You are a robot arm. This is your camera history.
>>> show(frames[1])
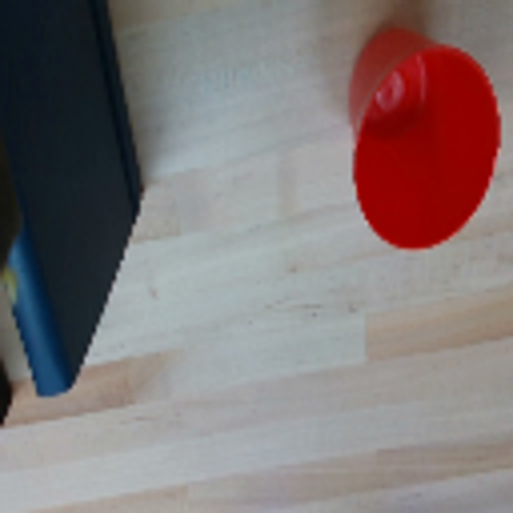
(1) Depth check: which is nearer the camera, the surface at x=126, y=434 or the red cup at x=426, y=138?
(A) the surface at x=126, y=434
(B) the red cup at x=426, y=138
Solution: B
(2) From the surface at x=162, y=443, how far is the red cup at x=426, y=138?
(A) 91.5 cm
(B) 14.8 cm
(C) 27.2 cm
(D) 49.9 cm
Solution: C
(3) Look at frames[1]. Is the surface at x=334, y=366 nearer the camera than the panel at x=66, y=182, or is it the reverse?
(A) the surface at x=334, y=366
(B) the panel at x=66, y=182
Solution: B
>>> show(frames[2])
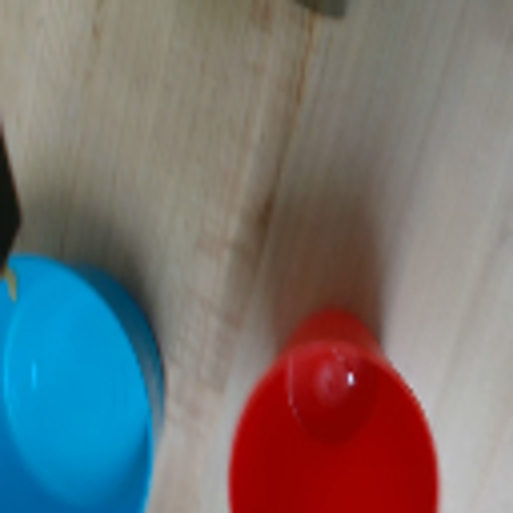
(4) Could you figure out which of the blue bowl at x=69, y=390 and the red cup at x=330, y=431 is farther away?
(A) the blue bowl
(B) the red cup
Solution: A
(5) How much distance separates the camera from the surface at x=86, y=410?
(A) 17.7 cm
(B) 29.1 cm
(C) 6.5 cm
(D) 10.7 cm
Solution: B
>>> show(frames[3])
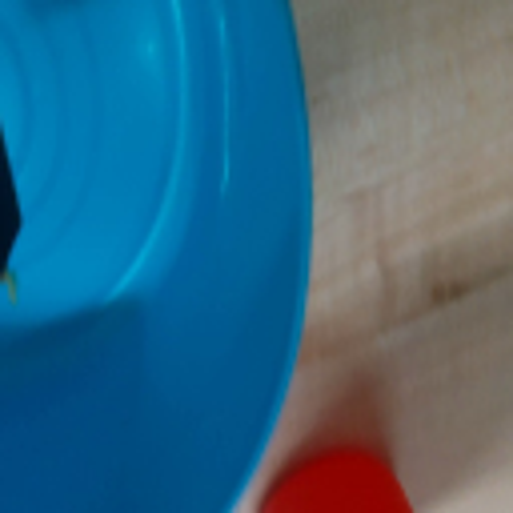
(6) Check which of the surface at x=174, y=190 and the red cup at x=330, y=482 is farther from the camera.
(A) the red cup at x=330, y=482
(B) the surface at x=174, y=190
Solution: A
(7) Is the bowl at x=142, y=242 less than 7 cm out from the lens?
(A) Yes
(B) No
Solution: B
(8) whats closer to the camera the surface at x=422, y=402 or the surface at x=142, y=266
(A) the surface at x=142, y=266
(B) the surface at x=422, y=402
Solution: A
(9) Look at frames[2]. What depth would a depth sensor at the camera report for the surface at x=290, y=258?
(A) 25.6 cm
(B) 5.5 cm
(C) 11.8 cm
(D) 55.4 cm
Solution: A
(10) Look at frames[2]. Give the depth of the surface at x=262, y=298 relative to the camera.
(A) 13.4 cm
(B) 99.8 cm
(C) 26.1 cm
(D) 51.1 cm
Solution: C
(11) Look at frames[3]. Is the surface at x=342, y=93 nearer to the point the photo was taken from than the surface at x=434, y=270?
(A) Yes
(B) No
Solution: A
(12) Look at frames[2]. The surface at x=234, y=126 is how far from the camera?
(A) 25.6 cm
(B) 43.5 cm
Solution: A
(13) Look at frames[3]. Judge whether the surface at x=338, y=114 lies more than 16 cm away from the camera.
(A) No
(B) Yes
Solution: A
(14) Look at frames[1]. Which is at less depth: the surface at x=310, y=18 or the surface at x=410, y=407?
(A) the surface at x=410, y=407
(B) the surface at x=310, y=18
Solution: B
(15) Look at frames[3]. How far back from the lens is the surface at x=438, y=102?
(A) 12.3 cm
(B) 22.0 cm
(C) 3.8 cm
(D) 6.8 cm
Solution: A
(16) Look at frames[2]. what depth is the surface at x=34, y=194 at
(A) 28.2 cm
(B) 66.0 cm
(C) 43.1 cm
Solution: A
